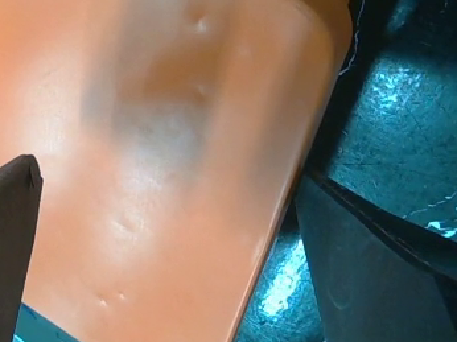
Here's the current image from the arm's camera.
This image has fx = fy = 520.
Could you estimate how far the lid at pixel x=46, y=81 is from the fingertips of the gripper?
Options: 5 cm | 7 cm
Answer:
5 cm
